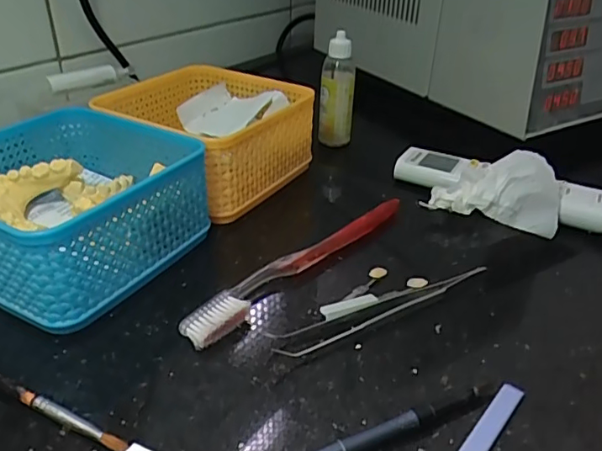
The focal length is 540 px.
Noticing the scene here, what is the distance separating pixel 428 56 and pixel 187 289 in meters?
0.464

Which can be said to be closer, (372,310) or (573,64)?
(372,310)

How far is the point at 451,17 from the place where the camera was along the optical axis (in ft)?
1.705

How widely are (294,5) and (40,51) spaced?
377mm

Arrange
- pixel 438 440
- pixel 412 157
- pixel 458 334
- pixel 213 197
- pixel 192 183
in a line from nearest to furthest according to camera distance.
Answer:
1. pixel 438 440
2. pixel 458 334
3. pixel 192 183
4. pixel 213 197
5. pixel 412 157

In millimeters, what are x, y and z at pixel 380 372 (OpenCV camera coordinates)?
(39, 72, 263)

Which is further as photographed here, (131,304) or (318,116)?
(318,116)

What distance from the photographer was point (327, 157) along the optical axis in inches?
21.63

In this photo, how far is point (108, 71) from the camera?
494 mm

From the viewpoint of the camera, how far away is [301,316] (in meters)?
0.295

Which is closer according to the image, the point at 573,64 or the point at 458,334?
the point at 458,334

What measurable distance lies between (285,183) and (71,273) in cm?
19.2

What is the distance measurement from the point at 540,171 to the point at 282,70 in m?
0.495

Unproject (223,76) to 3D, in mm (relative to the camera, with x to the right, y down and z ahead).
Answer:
(-67, -128, 464)

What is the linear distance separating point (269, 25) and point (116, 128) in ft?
1.505

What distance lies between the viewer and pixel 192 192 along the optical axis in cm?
32.7

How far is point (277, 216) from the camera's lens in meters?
0.415

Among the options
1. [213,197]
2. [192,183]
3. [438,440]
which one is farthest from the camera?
[213,197]

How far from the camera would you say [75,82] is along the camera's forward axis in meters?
0.471

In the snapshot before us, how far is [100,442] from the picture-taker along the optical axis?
0.726ft

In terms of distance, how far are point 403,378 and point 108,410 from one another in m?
0.137

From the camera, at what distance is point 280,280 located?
319 mm

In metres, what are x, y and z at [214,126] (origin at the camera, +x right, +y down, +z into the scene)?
(-0.070, -0.081, 0.438)
